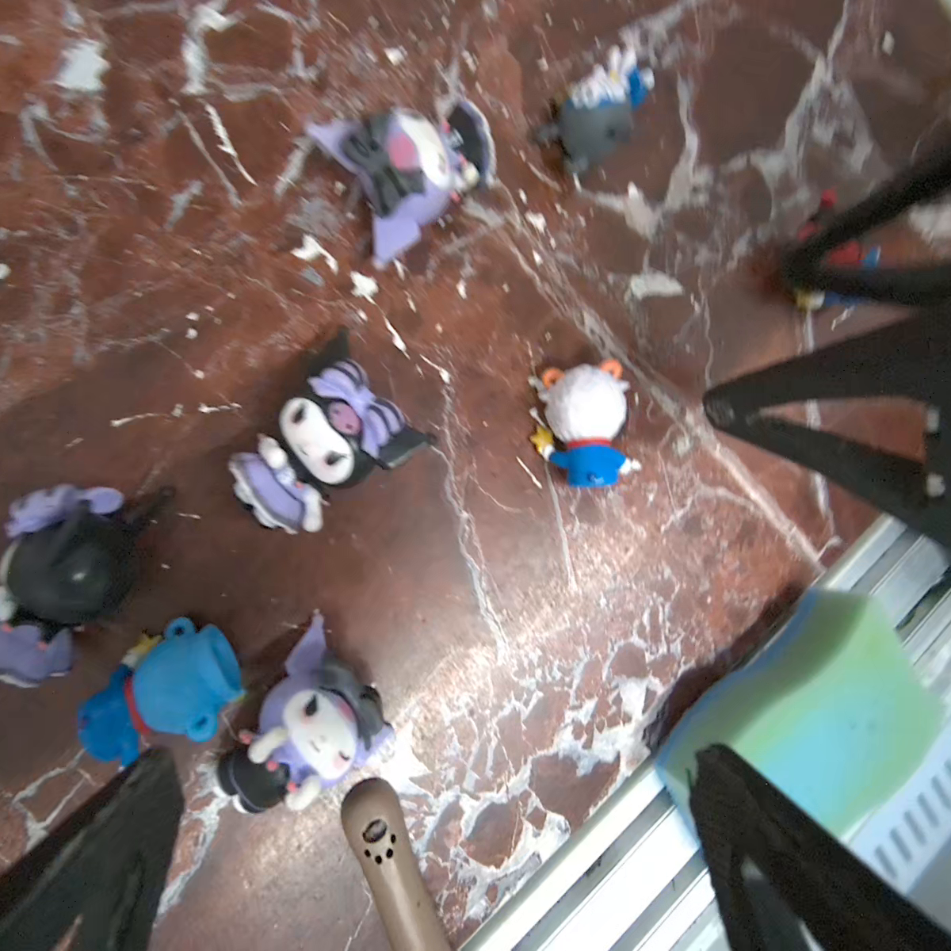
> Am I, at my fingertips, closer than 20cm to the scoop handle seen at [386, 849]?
Yep.
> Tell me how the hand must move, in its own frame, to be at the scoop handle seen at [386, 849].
Left by 1.7cm, down by 11.1cm, forward by 5.4cm.
